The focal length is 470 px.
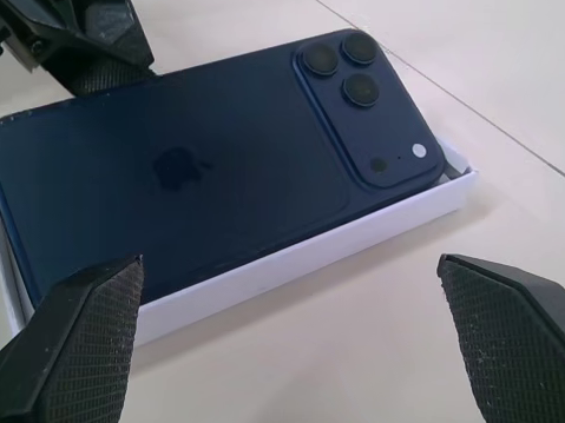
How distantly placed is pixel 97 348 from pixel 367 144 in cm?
13.7

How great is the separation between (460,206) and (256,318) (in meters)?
0.109

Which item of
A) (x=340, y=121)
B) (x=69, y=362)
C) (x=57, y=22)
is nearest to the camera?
(x=69, y=362)

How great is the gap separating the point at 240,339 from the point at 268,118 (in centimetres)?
8.1

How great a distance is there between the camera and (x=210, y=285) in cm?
14.7

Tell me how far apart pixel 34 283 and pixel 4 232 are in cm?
2.6

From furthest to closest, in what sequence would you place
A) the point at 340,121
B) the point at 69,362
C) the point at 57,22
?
the point at 340,121, the point at 57,22, the point at 69,362

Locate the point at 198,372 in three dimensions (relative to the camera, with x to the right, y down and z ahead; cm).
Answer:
(-2.7, 5.2, 14.7)

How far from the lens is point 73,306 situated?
0.223ft

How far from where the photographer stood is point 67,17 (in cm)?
13.2

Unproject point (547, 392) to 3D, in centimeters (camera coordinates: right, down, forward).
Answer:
(3.8, 2.6, 6.8)

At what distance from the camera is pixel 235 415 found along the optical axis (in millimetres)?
139

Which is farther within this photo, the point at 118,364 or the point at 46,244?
the point at 46,244

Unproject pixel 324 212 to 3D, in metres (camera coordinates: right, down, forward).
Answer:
(0.015, 0.001, 0.167)

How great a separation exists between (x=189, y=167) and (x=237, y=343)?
2.43 inches

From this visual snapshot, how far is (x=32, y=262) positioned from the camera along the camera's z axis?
0.132 m

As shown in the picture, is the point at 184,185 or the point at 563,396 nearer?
the point at 563,396

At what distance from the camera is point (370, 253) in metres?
0.189

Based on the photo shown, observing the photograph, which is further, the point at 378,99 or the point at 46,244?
the point at 378,99

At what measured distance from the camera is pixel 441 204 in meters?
0.200

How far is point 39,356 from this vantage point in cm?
5.9

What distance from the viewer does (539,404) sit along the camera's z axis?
0.227ft

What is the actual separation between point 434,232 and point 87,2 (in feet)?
0.511
